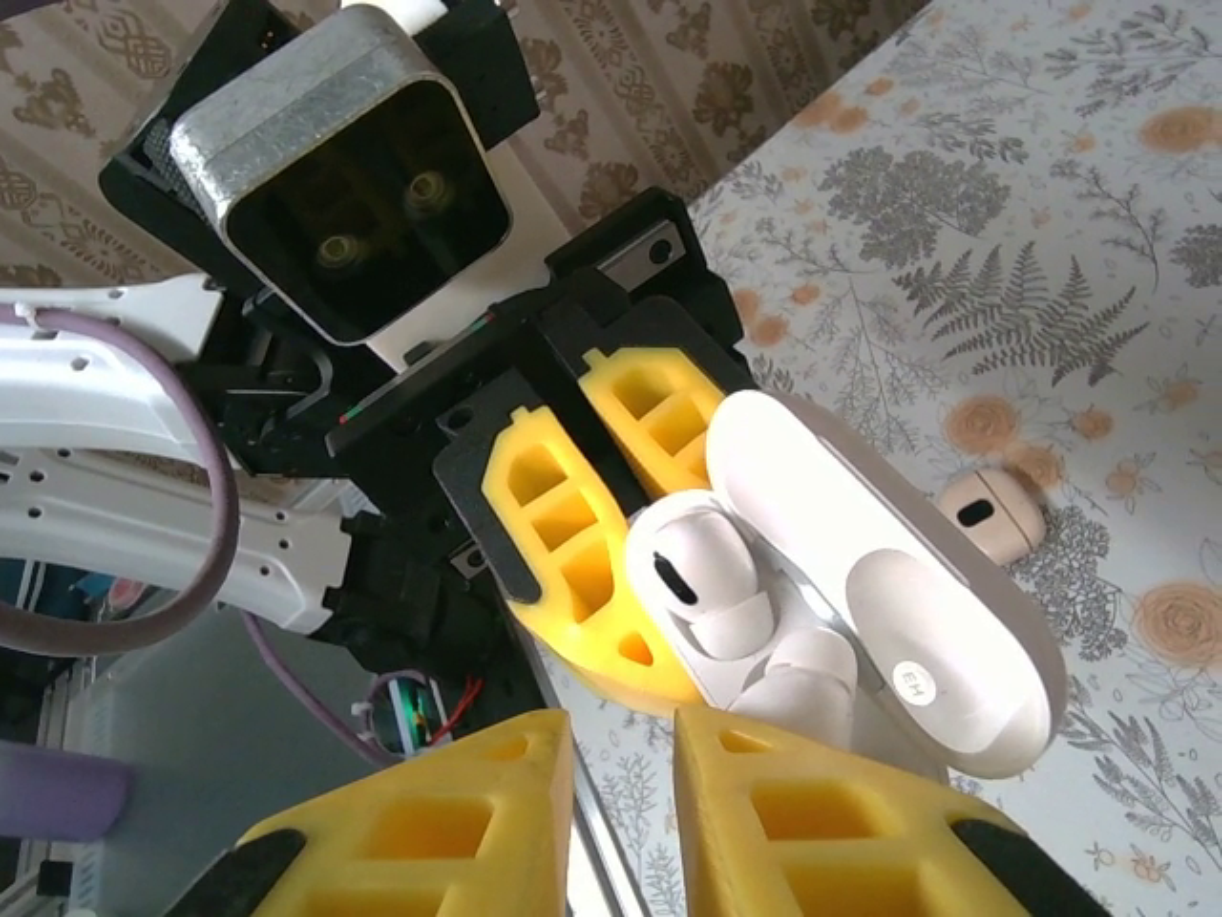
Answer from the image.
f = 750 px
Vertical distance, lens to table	42.4 cm
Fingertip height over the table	33.8 cm
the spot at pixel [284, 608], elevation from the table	17.2 cm
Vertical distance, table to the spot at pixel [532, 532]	32.8 cm
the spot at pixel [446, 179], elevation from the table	37.0 cm
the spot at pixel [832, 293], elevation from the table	0.0 cm
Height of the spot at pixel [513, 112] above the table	36.4 cm
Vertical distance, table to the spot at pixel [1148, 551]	0.0 cm
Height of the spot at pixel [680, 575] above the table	33.6 cm
